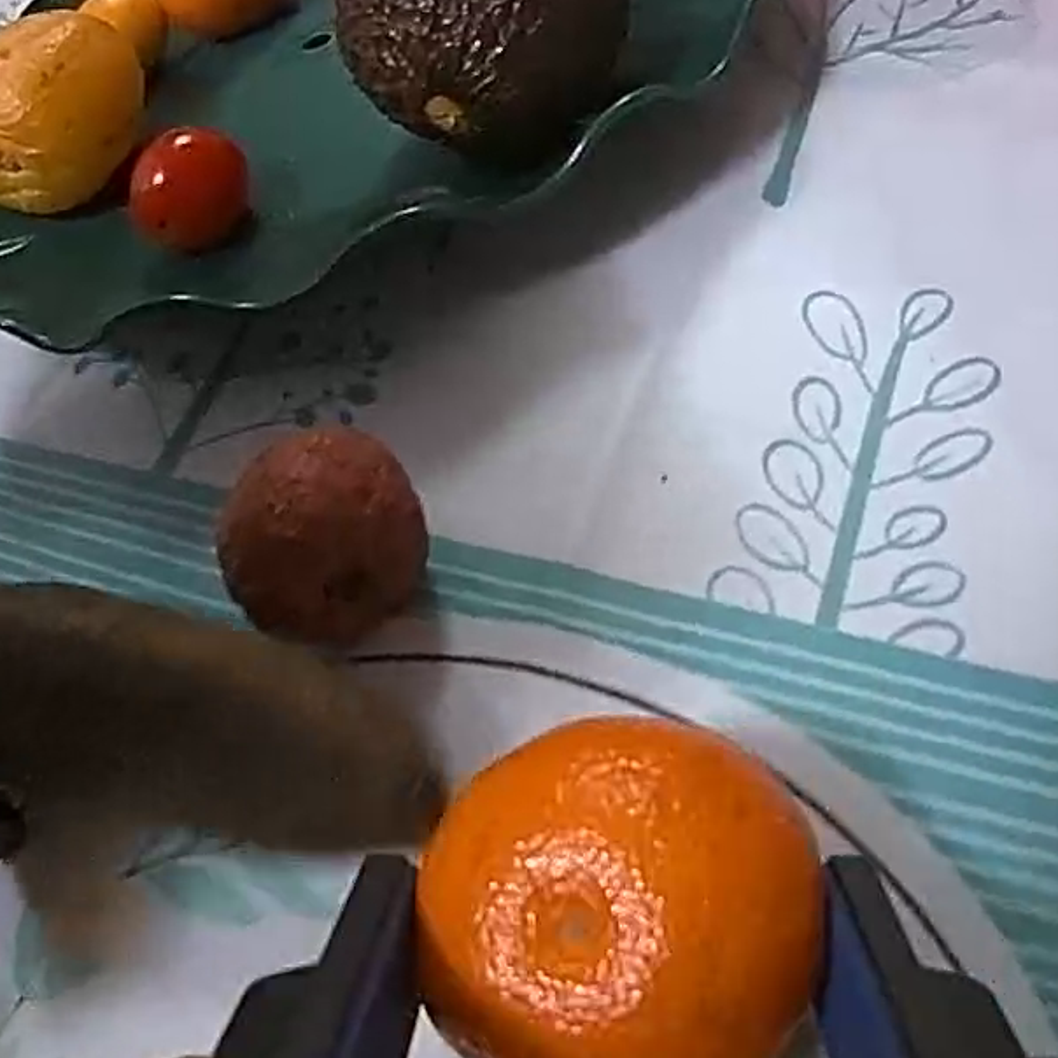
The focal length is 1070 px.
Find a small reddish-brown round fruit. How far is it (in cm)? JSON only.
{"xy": [319, 533], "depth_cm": 14.6}
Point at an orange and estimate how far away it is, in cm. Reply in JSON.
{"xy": [622, 918], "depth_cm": 10.0}
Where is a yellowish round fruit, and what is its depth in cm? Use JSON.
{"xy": [39, 112], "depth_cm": 20.2}
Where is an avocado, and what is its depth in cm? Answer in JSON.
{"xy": [482, 4], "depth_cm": 16.7}
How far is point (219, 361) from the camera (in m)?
0.20
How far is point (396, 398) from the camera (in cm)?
18.8
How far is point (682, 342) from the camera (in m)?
0.18
